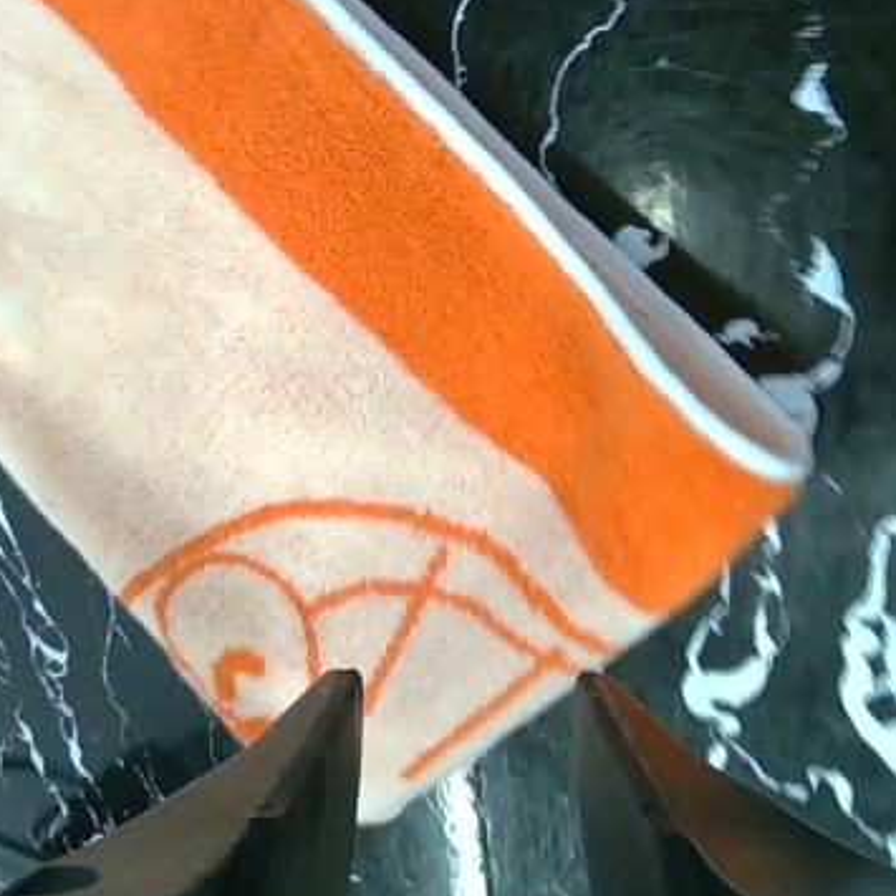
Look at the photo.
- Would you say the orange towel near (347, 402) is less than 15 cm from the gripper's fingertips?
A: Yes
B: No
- A
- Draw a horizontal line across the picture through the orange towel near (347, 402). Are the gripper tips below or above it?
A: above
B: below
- B
